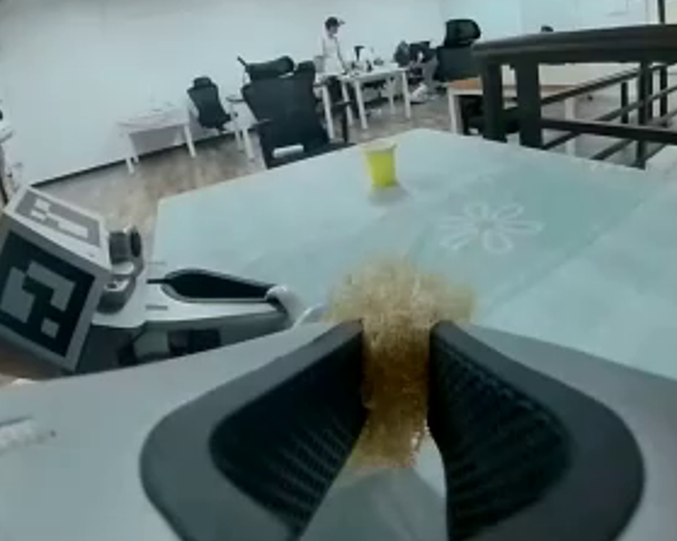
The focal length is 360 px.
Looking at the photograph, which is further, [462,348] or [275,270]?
[275,270]

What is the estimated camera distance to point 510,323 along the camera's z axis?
0.339 meters

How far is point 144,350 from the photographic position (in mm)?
215

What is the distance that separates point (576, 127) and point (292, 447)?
1.021 metres

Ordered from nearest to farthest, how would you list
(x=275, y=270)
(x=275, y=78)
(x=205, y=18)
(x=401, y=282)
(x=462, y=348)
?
(x=462, y=348) → (x=401, y=282) → (x=275, y=270) → (x=275, y=78) → (x=205, y=18)

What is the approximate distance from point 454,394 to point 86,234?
0.680ft

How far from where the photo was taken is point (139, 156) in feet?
18.565

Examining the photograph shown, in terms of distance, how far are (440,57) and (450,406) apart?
294.7 centimetres

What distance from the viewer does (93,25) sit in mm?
4502

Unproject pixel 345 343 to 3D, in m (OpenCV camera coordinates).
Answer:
(0.002, 0.020, 0.106)

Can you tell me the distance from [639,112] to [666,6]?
3.765 metres

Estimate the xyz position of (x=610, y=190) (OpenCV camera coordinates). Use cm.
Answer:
(43.3, -10.4, 48.6)

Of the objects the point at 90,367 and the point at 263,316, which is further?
the point at 263,316

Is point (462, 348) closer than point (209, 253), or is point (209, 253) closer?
point (462, 348)

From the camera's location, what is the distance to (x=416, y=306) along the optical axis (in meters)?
0.112

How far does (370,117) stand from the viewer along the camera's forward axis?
5366mm

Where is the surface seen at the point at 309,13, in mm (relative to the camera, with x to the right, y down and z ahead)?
(-644, -4286, 5274)

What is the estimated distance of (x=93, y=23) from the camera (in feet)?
14.723

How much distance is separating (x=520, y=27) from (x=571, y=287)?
20.258 ft

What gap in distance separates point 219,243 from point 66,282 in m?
0.453

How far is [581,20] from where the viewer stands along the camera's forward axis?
12.186 feet

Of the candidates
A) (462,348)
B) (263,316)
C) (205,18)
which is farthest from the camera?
(205,18)

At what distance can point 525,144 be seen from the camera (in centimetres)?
92.9
